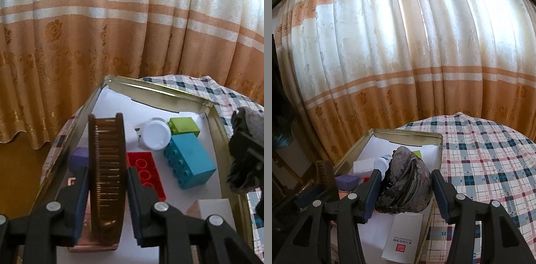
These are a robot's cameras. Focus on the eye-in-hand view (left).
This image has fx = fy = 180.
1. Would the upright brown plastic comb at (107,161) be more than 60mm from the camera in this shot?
Yes
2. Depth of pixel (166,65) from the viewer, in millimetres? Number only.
599
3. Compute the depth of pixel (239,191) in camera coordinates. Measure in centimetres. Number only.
11.2
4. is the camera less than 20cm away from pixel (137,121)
No
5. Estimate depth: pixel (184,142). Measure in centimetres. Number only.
22.1
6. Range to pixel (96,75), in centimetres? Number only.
59.8
